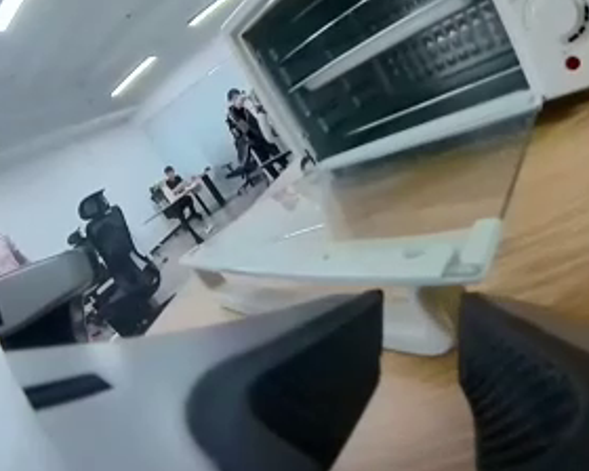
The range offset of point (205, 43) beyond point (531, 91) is four hundred ninety-five centimetres.
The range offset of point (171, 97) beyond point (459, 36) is five hundred thirty centimetres.
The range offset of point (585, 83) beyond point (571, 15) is three centimetres.
